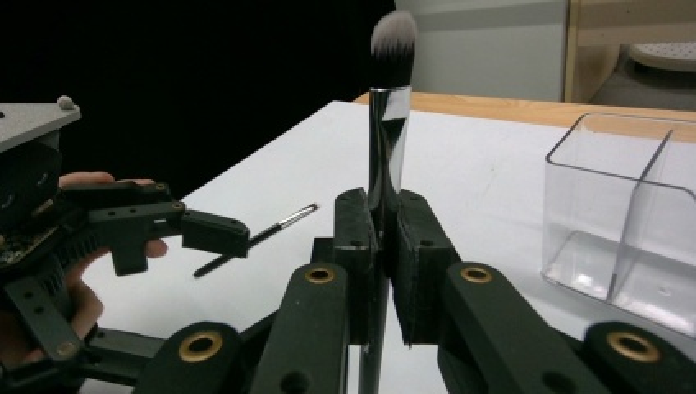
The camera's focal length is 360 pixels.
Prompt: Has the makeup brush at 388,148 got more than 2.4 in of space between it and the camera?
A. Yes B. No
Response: A

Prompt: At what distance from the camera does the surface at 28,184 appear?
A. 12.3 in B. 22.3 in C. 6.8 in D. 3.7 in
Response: C

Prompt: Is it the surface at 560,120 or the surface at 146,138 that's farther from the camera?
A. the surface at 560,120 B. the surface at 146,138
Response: B

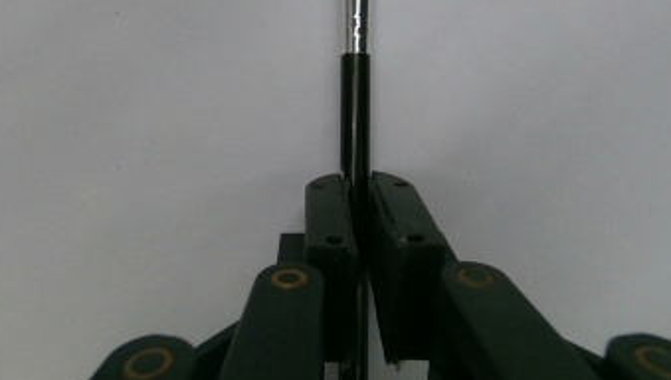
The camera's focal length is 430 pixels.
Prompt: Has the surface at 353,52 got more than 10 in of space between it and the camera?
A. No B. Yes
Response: A

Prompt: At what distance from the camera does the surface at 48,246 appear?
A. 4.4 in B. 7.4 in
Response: A

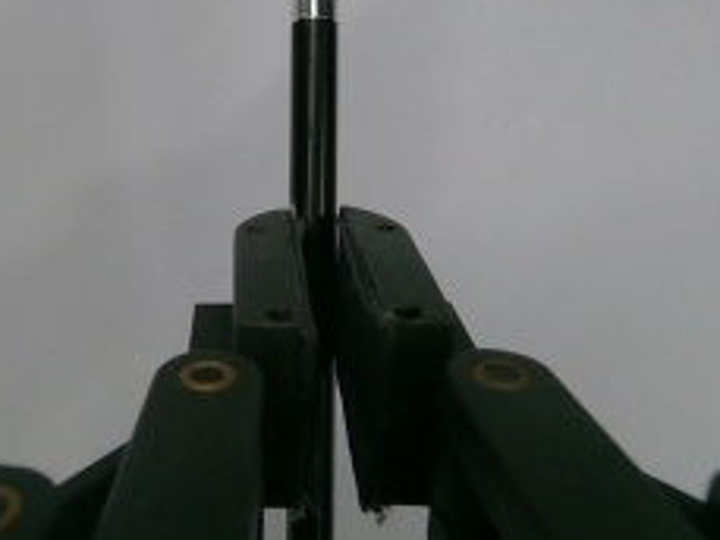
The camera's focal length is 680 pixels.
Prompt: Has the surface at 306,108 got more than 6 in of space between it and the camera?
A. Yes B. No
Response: B

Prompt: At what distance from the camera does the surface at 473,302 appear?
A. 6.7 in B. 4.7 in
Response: A

